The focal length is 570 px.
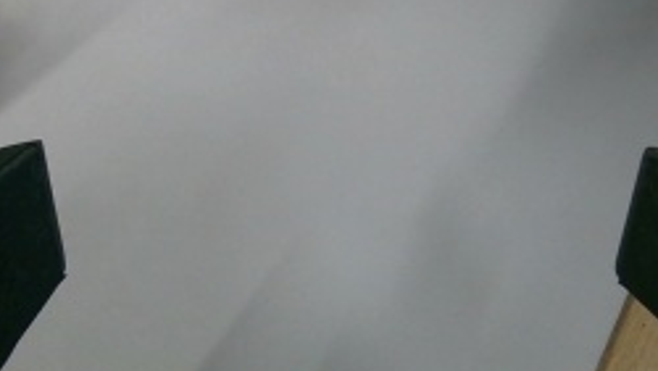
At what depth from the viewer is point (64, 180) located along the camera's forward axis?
16.7cm

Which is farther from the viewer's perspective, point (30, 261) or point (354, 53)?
point (354, 53)

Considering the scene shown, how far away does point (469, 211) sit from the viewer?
0.16 m

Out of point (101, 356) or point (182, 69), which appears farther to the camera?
point (182, 69)

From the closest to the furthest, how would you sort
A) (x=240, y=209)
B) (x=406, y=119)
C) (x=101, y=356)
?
(x=101, y=356) → (x=240, y=209) → (x=406, y=119)

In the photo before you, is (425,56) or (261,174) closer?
(261,174)

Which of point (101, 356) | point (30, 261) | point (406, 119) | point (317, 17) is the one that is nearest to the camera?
point (30, 261)

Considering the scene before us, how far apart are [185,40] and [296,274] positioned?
99mm

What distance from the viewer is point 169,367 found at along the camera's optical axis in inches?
5.41

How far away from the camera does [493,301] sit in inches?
5.88

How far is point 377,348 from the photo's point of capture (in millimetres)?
142

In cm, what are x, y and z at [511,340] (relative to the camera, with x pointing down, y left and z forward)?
(3.8, -4.5, 14.4)

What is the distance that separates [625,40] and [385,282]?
130 millimetres

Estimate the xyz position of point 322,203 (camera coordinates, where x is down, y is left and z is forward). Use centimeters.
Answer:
(0.5, 0.2, 16.4)

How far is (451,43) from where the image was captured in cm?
20.3

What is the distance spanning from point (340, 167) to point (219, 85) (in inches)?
2.04

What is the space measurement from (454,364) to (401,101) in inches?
3.34

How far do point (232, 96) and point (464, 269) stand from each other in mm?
91

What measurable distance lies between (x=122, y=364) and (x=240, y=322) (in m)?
0.03

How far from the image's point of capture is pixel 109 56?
0.20 meters

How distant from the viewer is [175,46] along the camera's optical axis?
200mm

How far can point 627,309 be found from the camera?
150mm

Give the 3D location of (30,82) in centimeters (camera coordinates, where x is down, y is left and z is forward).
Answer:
(-3.5, 10.2, 18.9)
